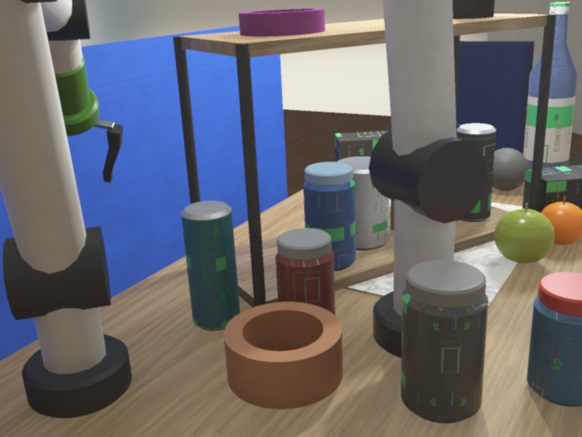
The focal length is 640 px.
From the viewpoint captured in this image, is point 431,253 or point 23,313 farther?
point 431,253

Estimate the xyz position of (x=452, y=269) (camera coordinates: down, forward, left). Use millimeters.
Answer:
(42, 528, -133)

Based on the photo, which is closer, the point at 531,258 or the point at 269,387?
the point at 269,387

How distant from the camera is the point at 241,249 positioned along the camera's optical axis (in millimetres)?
867

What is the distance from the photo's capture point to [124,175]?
1080mm

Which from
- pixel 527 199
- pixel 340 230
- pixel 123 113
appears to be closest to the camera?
pixel 340 230

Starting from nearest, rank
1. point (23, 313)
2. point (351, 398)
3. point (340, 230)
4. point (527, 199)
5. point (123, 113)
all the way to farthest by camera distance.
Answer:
point (23, 313), point (351, 398), point (340, 230), point (527, 199), point (123, 113)

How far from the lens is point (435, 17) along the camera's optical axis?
526 millimetres

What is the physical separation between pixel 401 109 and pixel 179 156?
703mm

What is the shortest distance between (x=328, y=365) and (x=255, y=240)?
173mm

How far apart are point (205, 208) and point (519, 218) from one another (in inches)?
15.42

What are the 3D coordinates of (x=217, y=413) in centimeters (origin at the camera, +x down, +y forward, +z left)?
(17.0, 56.2, 6.5)

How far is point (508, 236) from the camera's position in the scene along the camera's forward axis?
792mm

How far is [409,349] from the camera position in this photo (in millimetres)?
526

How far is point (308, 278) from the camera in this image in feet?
2.122

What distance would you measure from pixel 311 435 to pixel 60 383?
0.221 m

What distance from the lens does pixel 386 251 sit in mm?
837

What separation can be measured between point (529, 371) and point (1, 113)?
1.559 ft

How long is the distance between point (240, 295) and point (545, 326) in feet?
1.168

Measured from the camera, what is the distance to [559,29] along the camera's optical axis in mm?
1056

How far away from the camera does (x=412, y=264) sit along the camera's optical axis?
61.0 centimetres

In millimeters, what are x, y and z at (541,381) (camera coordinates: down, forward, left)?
(139, 550, -215)

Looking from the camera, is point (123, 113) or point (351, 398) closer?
point (351, 398)
